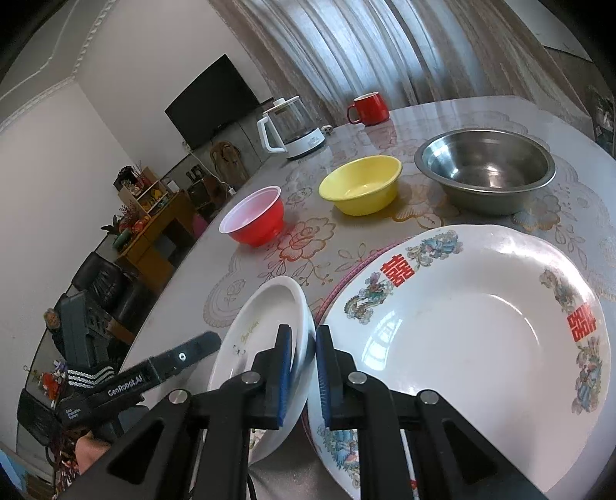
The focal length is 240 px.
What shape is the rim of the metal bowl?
The rim of the metal bowl is round.
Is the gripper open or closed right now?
The gripper is open, with a gap between its two black fingers.
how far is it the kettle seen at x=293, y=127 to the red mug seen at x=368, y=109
8.6 inches
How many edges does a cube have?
Twelve edges
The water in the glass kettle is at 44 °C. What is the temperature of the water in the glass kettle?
The water in the glass kettle is at 44 °C.
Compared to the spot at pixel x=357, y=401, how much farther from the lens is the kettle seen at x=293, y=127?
19.8 inches
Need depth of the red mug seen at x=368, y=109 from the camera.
20.9 inches
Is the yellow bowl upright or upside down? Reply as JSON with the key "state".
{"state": "upright"}
